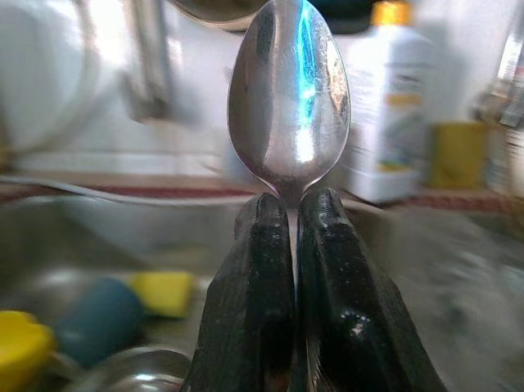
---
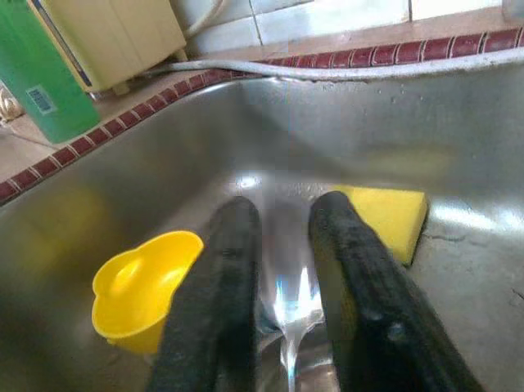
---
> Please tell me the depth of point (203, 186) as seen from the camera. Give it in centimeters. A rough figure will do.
42 centimetres.
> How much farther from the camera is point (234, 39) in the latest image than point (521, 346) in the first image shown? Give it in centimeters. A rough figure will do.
11 centimetres.
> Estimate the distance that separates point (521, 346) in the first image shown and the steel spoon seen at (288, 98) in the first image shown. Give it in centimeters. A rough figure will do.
39 centimetres.
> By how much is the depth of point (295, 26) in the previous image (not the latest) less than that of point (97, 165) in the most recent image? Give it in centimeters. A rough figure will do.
22 centimetres.
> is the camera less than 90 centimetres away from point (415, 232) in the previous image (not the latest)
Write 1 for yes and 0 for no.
1
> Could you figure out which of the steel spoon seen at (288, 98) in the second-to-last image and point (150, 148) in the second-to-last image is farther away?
Point (150, 148) in the second-to-last image.
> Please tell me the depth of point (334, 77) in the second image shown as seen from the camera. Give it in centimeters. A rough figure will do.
27 centimetres.
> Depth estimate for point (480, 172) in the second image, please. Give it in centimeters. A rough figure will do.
24 centimetres.
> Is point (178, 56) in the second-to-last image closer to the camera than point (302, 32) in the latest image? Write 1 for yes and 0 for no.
0
